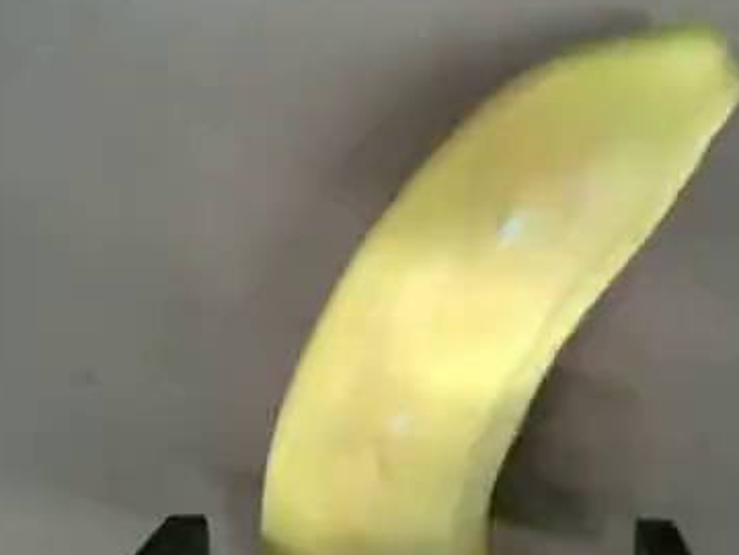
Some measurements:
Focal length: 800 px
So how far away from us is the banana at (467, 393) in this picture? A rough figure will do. 12cm
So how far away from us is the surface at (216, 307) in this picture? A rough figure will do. 16cm
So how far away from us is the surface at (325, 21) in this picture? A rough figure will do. 14cm
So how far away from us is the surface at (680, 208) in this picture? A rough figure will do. 13cm
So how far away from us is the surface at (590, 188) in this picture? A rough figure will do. 11cm
